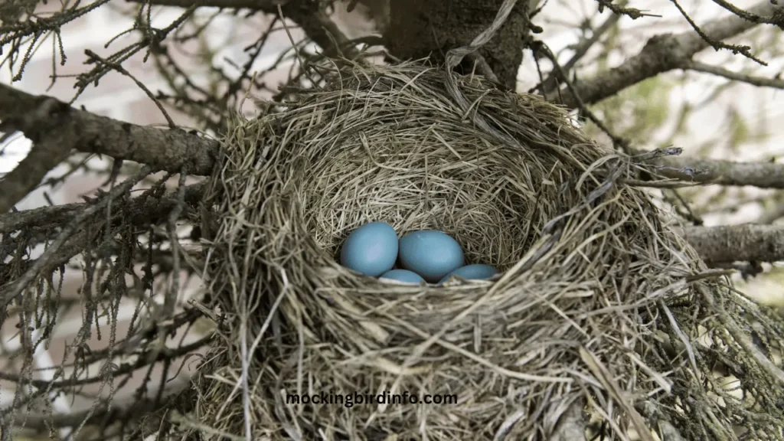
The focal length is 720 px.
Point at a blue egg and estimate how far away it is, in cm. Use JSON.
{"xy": [430, 253], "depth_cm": 29.6}
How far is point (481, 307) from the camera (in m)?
0.225
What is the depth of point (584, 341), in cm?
22.3
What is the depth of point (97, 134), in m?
0.199
